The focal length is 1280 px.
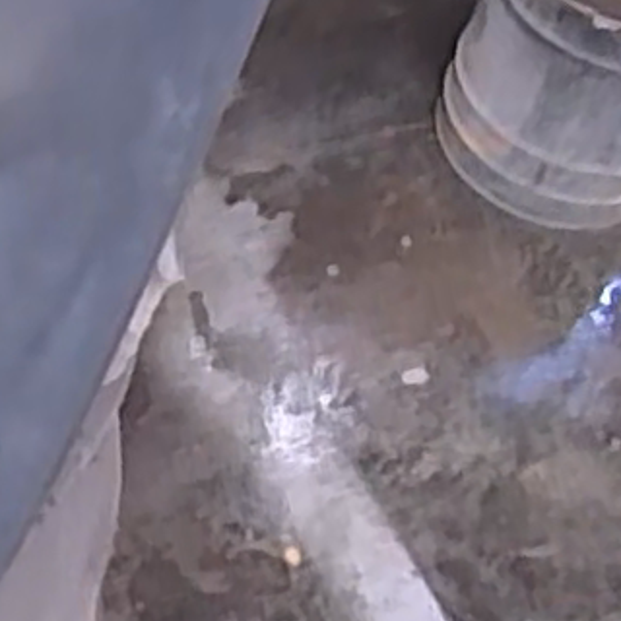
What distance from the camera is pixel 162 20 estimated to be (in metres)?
0.342

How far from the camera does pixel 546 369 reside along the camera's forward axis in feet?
4.303

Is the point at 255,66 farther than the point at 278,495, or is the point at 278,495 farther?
the point at 255,66

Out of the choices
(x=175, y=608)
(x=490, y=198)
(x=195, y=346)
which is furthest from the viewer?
(x=490, y=198)

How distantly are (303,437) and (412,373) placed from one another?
5.20 inches

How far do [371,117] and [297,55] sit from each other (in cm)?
13.4

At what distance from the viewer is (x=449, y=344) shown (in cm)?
131.3

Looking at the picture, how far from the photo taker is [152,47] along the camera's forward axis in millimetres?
336

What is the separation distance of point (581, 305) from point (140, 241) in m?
1.105

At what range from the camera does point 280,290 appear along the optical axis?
134.2cm

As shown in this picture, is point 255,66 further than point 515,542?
Yes

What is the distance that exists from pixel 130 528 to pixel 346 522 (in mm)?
196

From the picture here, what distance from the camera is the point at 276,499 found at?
1197 mm

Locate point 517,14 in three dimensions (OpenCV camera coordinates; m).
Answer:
(0.207, -0.298, 1.302)

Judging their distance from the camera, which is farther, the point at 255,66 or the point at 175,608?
the point at 255,66

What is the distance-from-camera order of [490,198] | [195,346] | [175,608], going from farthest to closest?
1. [490,198]
2. [195,346]
3. [175,608]

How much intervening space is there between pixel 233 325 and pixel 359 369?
0.444 ft

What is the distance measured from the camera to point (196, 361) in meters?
1.282

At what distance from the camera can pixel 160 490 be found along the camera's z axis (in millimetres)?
1195

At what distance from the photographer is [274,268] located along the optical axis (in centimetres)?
135.6

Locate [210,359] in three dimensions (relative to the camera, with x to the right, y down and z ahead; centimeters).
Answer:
(-10.1, 5.0, 128.6)

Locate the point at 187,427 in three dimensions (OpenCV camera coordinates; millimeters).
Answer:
(-120, 114, 1241)

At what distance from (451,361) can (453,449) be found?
0.094 metres
